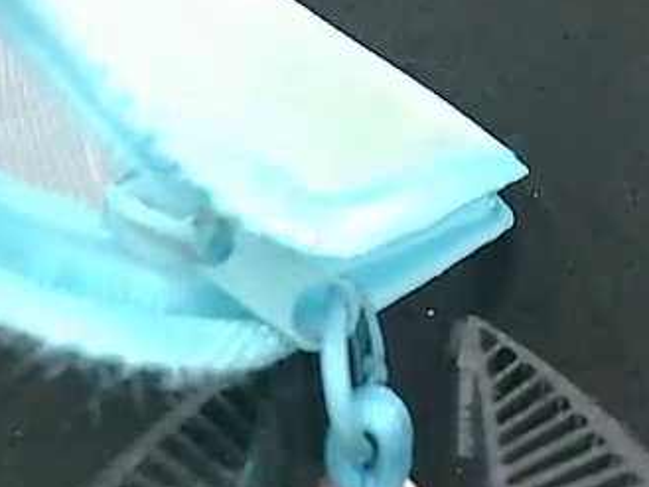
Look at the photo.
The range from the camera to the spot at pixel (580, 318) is 249 millimeters.
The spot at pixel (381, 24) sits 303 millimeters from the camera.
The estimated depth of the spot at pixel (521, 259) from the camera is 257 millimeters.
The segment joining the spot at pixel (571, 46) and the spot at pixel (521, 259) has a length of 100 millimeters.
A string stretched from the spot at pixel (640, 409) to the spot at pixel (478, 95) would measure 116 millimeters.
